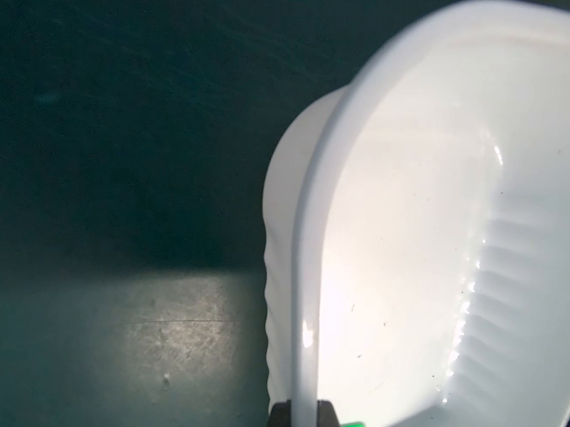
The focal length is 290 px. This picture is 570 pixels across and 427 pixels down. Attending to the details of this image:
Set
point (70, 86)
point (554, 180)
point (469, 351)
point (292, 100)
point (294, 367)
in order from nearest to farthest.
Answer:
point (294, 367) → point (70, 86) → point (292, 100) → point (554, 180) → point (469, 351)

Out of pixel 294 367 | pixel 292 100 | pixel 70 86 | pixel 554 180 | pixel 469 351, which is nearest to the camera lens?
pixel 294 367

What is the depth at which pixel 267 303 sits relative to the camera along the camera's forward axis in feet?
0.447

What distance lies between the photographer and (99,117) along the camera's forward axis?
0.099 metres

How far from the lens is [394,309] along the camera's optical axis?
0.534 feet

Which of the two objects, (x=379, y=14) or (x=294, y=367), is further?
(x=379, y=14)

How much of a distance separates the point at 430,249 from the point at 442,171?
0.136 feet

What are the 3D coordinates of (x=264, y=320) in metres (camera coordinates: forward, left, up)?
(0.138, 0.010, -0.049)

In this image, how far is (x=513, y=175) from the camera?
14.7cm

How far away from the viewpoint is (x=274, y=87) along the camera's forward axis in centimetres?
11.3

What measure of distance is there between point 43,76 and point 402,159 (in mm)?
134

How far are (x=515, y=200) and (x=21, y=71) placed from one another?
0.691ft

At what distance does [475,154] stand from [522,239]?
5.4 centimetres

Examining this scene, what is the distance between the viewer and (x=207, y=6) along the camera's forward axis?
100 millimetres

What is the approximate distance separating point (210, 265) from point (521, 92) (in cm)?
14.4

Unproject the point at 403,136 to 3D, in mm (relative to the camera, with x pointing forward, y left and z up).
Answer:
(133, -55, 32)

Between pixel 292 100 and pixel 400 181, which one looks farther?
pixel 400 181

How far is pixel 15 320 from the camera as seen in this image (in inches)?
4.14

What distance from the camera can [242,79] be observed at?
0.358ft

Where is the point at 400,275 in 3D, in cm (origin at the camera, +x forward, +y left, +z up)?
(15.7, -6.5, -3.3)

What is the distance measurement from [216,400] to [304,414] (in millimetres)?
89

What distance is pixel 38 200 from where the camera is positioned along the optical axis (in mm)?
99

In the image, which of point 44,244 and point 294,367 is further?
point 44,244
